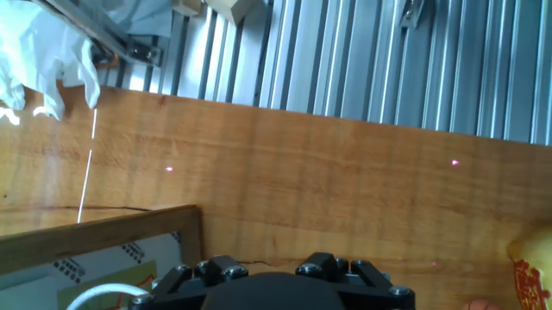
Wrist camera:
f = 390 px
**Question:** What is the true 3D distance from pixel <73, 118> to pixel <216, 245>?
[1] 23 inches [2] 100 inches [3] 11 inches [4] 47 inches
**Answer:** 3

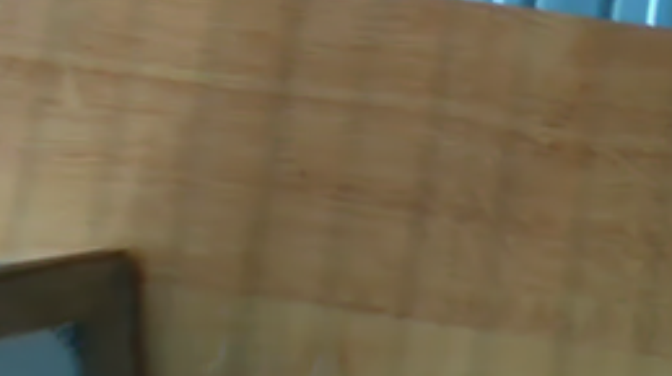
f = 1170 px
**Question:** What is the true 3D distance from pixel <608, 177> to pixel <232, 105>?
[1] 13 inches [2] 8 inches [3] 4 inches
**Answer:** 2

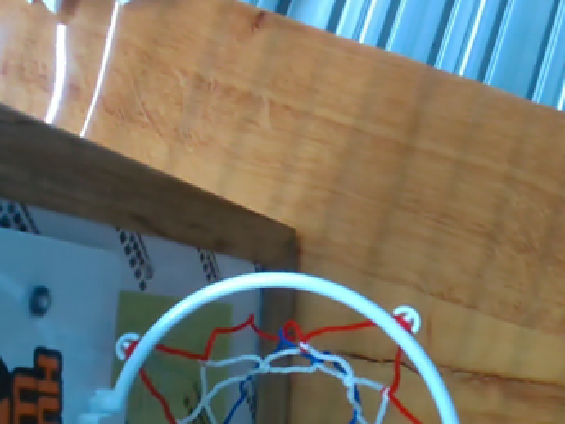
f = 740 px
**Question:** What is the true 3D distance from pixel <428, 207> to pixel <315, 213>?
[1] 3 inches [2] 5 inches [3] 7 inches
**Answer:** 1

